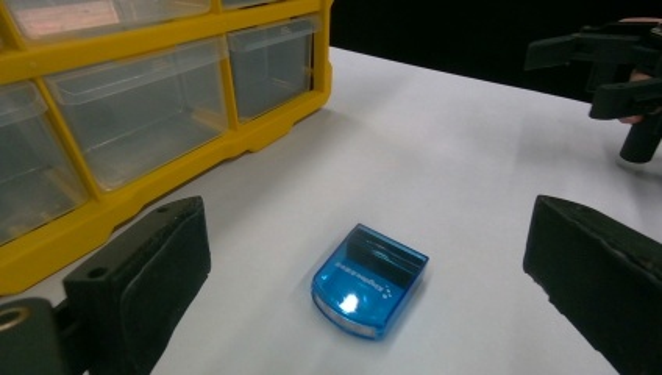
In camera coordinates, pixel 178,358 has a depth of 7 inches.
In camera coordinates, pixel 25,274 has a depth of 8 inches.
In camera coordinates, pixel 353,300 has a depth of 7 inches.
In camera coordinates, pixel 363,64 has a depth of 20 inches.
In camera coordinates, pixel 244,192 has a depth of 11 inches.
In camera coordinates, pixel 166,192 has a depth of 10 inches.
